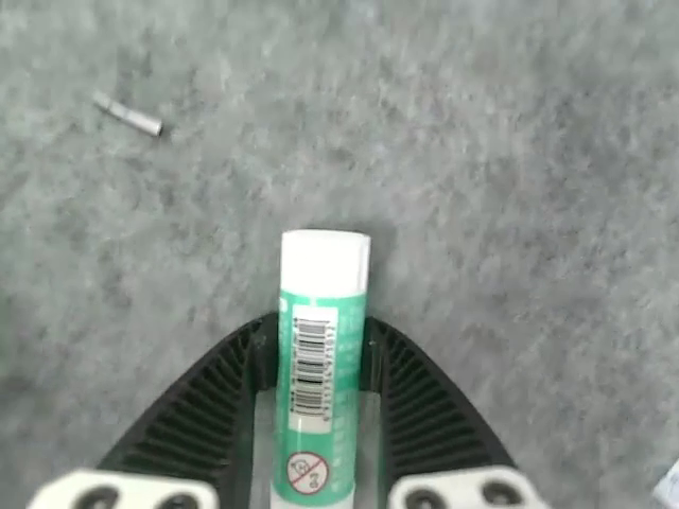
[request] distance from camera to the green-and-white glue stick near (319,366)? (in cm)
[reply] It's 11.8 cm away.
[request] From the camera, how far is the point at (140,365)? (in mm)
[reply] About 129 mm from the camera.
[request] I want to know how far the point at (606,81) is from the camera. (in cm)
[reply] 12.9 cm or so.
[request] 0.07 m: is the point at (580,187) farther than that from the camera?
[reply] Yes.
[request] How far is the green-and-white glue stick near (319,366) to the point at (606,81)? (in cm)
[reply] roughly 10.7 cm
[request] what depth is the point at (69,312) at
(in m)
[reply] 0.124 m or so.
